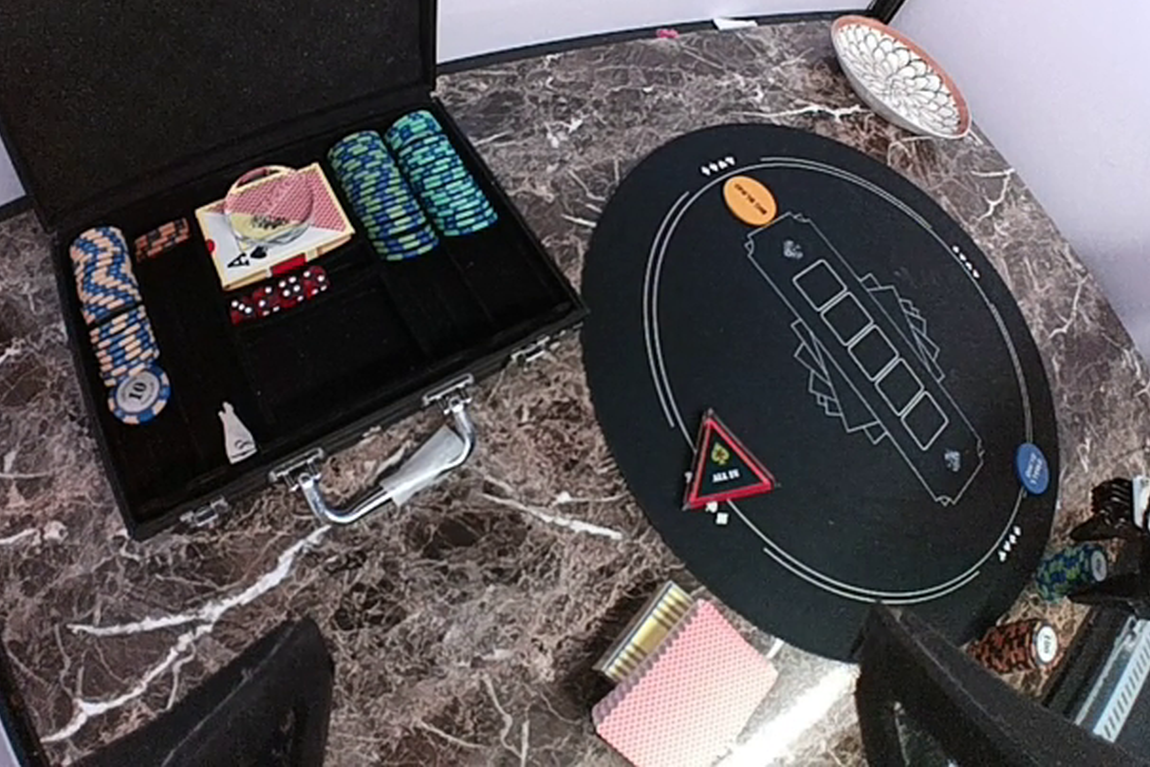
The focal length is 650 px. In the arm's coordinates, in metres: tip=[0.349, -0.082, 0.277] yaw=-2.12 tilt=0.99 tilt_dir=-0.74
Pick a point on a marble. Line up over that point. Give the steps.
Marble: pixel (467, 610)
Going straight down, the gripper lands at: (456, 664)
Error right in the image ≈ 0.006 m
Error up in the image ≈ 0.031 m
Image right, in the arm's axes = (cos(yaw), sin(yaw)) = (cos(-2.12), sin(-2.12)) = (-0.522, -0.853)
Image up, in the arm's axes = (-sin(yaw), cos(yaw)) = (0.853, -0.522)
Move = error right × image right + error up × image up = 0.006 × (-0.522, -0.853) + 0.031 × (0.853, -0.522) = (0.023, -0.021) m
Target = tip + move = (0.349, -0.082) + (0.023, -0.021) = (0.372, -0.103) m
Distance to move = √(0.023² + (-0.021)²) = 0.031 m
Already lined up (within 0.02 m)? 0.031 ≥ 0.02, so no
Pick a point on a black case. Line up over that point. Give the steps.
Black case: pixel (205, 18)
Going straight down, the gripper lands at: (456, 664)
Error right in the image ≈ -0.196 m
Error up in the image ≈ 0.312 m
Image right, in the arm's axes = (cos(yaw), sin(yaw)) = (cos(-2.12), sin(-2.12)) = (-0.522, -0.853)
Image up, in the arm's axes = (-sin(yaw), cos(yaw)) = (0.853, -0.522)
Move = error right × image right + error up × image up = -0.196 × (-0.522, -0.853) + 0.312 × (0.853, -0.522) = (0.368, 0.004) m
Target = tip + move = (0.349, -0.082) + (0.368, 0.004) = (0.717, -0.078) m
Distance to move = √(0.368² + 0.004²) = 0.368 m
Already lined up (within 0.02 m)? 0.368 ≥ 0.02, so no
